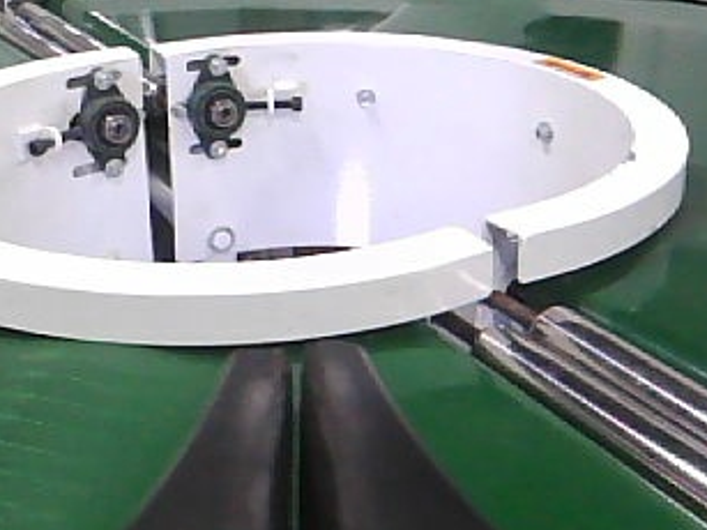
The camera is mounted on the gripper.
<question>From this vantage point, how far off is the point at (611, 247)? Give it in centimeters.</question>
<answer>Its depth is about 73.8 cm.</answer>
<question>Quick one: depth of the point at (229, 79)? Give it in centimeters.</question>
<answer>Maybe 112.0 cm.</answer>
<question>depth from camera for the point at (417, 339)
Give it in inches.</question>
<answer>That's 25.9 in.</answer>
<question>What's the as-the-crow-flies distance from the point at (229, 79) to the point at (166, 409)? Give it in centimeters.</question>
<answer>My estimate is 59.4 cm.</answer>
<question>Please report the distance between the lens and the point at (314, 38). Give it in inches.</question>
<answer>Looks like 45.0 in.</answer>
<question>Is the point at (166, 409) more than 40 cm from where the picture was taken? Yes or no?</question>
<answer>yes</answer>
